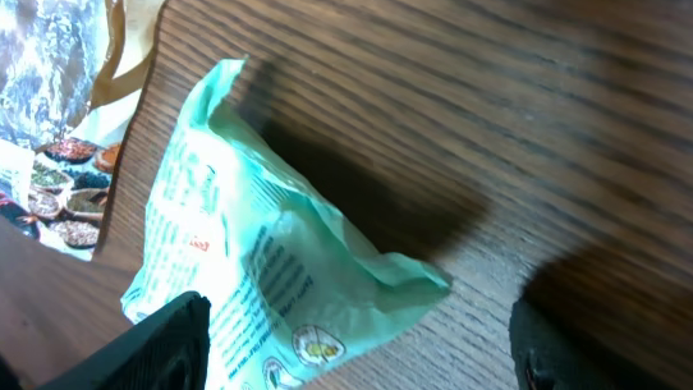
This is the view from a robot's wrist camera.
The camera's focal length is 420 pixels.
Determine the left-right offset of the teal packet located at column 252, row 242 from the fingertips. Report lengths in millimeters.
Left 27 mm.
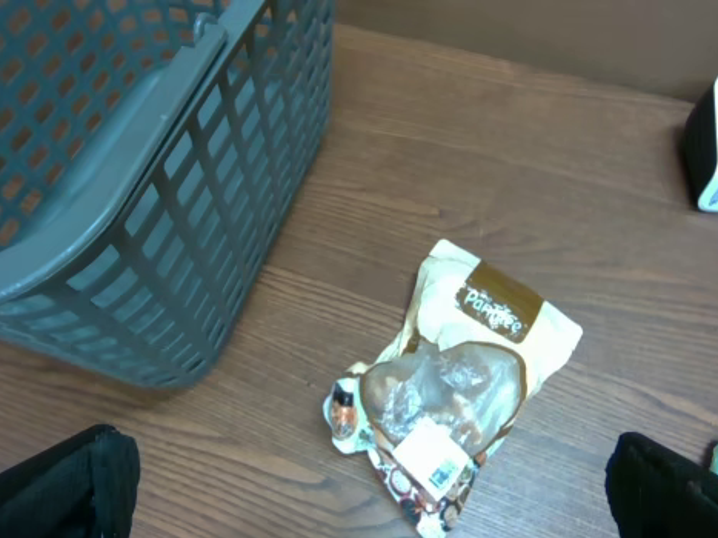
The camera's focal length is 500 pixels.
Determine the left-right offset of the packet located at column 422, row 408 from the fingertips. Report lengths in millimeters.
Right 42 mm.
